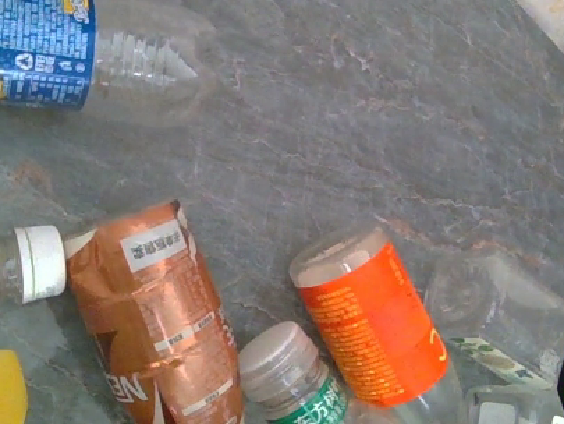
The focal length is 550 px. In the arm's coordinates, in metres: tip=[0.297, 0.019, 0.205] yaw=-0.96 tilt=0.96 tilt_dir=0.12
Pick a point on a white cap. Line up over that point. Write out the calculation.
White cap: at (43, 264)
Going straight down, the gripper lands at: (58, 364)
Gap right in the image ≈ -0.019 m
Gap up in the image ≈ 0.037 m
Image right, in the arm's axes = (cos(yaw), sin(yaw)) = (cos(-0.96), sin(-0.96)) = (0.574, -0.819)
Image up, in the arm's axes = (-sin(yaw), cos(yaw)) = (0.819, 0.574)
Move = gap right × image right + gap up × image up = -0.019 × (0.574, -0.819) + 0.037 × (0.819, 0.574) = (0.019, 0.037) m
New position = tip + move = (0.297, 0.019) + (0.019, 0.037) = (0.316, 0.056) m
Distance to move = √(0.019² + 0.037²) = 0.042 m
Lined up before the move (within 0.02 m)? 0.042 ≥ 0.02, so no
